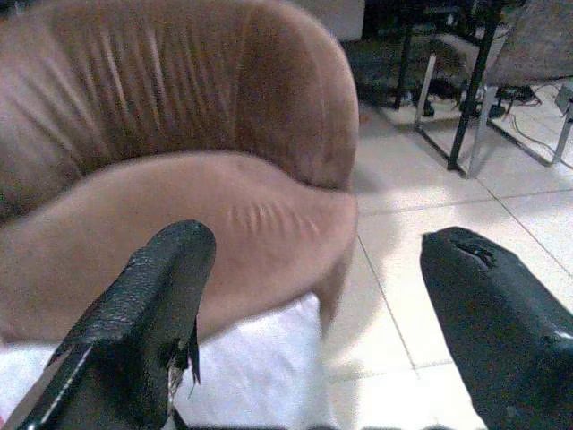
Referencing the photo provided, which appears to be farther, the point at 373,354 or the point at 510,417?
the point at 373,354

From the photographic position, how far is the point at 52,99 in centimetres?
78.7

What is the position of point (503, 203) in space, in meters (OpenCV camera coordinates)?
(0.781, -0.043, 1.322)

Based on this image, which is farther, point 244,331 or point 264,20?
point 264,20

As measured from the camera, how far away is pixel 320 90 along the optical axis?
71.4 centimetres

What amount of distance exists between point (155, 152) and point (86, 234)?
0.32 metres

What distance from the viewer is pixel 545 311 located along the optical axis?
0.06 meters

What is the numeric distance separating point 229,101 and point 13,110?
43.7cm

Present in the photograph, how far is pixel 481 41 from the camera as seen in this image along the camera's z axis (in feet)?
3.87

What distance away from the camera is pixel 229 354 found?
0.55 m

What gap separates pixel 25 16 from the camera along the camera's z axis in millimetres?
787

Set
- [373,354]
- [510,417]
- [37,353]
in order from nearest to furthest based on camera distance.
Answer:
[510,417], [37,353], [373,354]

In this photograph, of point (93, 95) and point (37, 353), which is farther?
point (93, 95)

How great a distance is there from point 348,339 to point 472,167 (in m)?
0.92

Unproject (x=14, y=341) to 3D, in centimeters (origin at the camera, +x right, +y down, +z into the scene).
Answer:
(-43.4, 20.0, 58.0)

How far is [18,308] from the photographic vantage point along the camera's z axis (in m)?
0.59

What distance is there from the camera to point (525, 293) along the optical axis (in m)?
0.07

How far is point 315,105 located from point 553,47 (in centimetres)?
89.9

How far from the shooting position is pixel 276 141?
0.83 m

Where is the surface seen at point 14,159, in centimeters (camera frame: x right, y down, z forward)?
(-55.0, -11.4, 73.2)

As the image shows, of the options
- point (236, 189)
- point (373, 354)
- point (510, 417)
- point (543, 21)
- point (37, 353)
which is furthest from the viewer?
point (543, 21)

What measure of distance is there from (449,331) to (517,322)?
2.5cm

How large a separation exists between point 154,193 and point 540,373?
0.78 meters
